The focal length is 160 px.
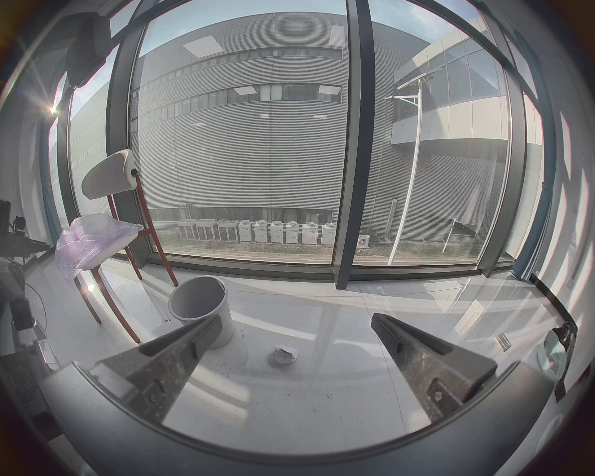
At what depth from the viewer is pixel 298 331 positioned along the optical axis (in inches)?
25.48

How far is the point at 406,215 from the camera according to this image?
0.843 meters

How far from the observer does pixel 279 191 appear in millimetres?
835

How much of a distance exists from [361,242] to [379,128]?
0.633 meters

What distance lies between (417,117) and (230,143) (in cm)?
100.5

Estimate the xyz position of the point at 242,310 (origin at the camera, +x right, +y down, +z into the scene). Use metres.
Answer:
(-0.270, 0.354, 0.737)

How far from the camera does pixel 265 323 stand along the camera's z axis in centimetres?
68.2

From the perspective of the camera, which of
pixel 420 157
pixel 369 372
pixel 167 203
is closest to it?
pixel 369 372

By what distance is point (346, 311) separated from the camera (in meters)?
0.752

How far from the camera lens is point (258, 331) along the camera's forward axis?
2.099ft

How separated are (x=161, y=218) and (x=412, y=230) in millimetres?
1681

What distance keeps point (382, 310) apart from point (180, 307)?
36.73 inches

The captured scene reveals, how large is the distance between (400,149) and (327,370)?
106.6 cm

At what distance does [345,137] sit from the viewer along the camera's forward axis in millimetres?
701

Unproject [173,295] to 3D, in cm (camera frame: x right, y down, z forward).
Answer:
(-46.0, 21.4, 49.1)

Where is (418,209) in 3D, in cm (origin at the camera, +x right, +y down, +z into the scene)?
(73.7, -17.4, 82.2)

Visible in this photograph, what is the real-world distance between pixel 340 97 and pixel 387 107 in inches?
9.56

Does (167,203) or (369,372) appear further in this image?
(167,203)

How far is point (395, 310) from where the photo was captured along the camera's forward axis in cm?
73.6

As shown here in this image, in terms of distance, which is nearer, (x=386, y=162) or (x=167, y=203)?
(x=386, y=162)

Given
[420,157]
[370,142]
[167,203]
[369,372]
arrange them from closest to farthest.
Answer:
[369,372], [370,142], [420,157], [167,203]

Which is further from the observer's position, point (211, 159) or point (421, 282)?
point (421, 282)

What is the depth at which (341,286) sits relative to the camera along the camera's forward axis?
0.889m
